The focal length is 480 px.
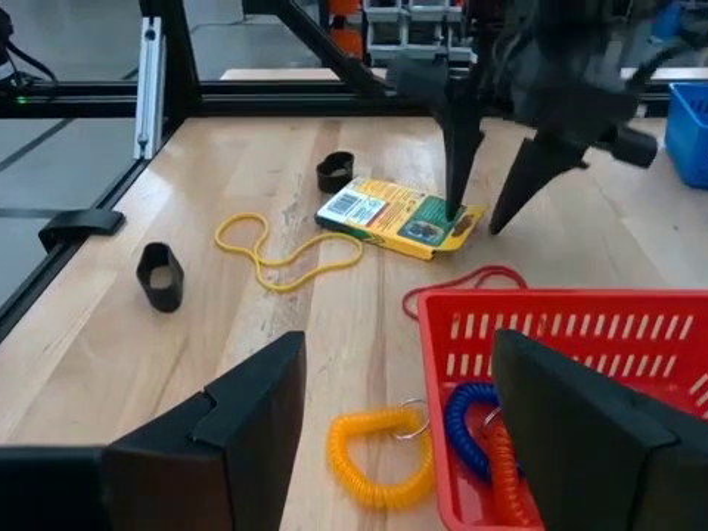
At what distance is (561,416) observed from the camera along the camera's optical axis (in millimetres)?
77

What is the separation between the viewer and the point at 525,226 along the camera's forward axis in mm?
376

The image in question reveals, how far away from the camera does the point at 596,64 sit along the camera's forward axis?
260 millimetres

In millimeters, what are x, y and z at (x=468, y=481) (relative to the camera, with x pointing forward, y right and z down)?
(211, 51, 96)

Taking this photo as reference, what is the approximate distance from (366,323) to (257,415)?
0.23 m

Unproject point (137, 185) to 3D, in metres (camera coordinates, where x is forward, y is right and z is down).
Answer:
(0.439, -0.200, -0.074)

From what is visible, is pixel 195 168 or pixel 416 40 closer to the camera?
pixel 195 168

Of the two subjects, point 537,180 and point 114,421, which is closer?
point 114,421

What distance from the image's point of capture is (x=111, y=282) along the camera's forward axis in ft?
1.08

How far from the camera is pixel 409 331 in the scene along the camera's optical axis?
0.949ft

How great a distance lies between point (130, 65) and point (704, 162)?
3.33 m

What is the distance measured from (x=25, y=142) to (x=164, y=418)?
3.10 m

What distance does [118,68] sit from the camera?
2973 mm

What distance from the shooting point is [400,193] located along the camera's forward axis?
39.6cm

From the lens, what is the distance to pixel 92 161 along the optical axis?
2339 mm

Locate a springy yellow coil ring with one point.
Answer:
(379, 453)

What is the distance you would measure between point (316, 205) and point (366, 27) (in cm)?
189.8

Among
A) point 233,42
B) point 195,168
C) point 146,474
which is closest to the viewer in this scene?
point 146,474

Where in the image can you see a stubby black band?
[161, 276]
